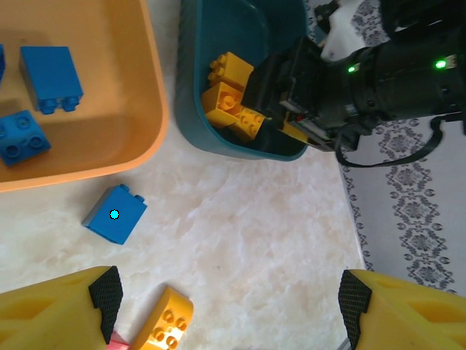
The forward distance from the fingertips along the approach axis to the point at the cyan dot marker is 12 centimeters.
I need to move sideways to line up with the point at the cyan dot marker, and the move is 9 centimeters left.
